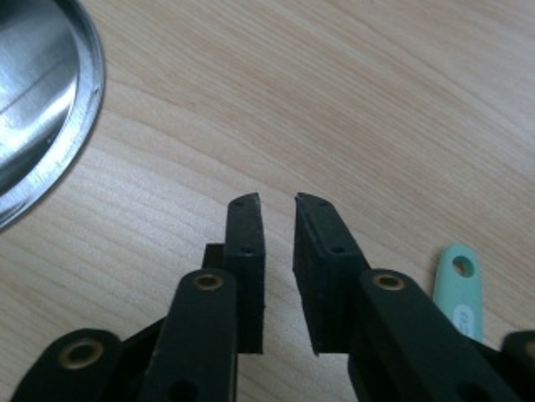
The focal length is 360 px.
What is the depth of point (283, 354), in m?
0.122
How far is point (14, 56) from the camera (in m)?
0.146
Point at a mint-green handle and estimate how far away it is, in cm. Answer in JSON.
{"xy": [457, 297], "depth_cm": 12.7}
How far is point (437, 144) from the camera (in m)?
0.155
